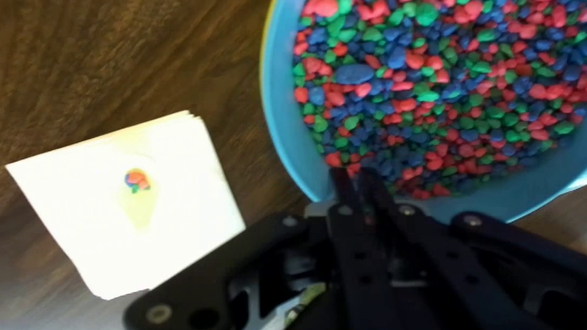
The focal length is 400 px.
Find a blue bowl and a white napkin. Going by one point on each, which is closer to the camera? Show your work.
Blue bowl: at (517, 194), depth ≈ 21.0 cm
White napkin: at (131, 236), depth ≈ 27.9 cm
Comparison: 21.0 < 27.9
Closer: blue bowl
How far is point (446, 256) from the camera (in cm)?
9.7
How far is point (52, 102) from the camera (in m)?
0.232
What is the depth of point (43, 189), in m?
0.255
